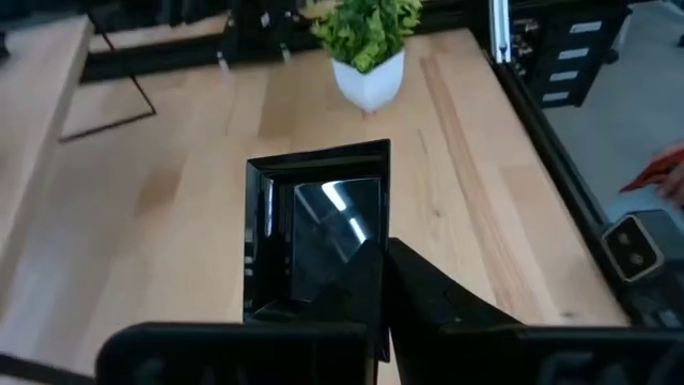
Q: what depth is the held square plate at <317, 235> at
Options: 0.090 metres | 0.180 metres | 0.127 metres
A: 0.127 metres
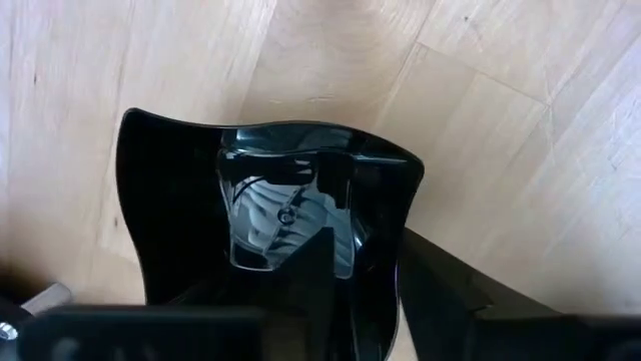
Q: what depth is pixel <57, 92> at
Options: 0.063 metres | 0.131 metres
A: 0.131 metres
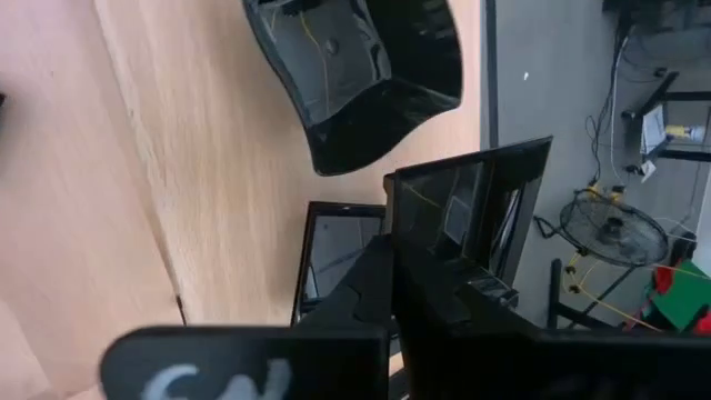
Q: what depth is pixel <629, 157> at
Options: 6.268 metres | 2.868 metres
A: 2.868 metres
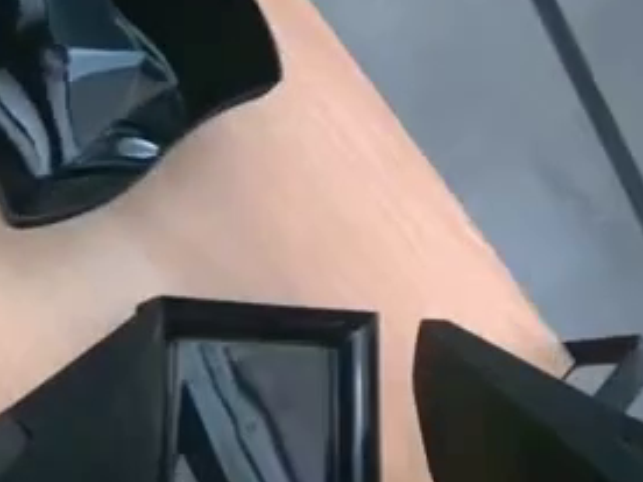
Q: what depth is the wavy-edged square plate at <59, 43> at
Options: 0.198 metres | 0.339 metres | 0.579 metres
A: 0.198 metres
